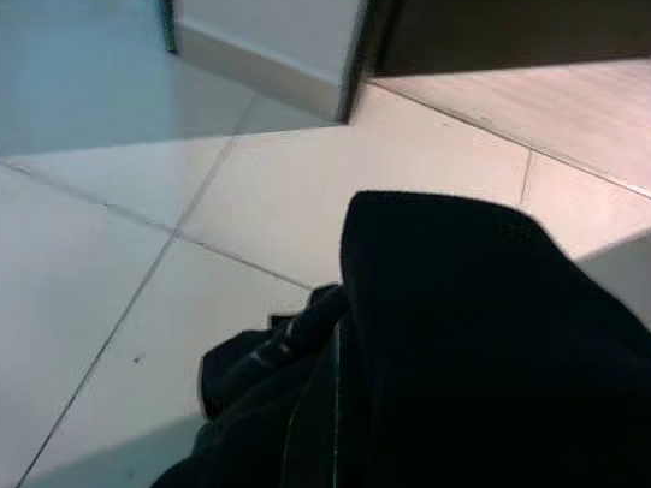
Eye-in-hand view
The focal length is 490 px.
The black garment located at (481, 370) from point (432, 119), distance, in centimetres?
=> 100.6 centimetres.
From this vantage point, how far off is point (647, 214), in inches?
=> 38.7 inches.
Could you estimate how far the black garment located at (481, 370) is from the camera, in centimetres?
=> 7.0 centimetres.
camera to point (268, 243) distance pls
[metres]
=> 0.892 metres.
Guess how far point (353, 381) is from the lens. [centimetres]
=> 7.9 centimetres.
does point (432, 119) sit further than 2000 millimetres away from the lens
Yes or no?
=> No.
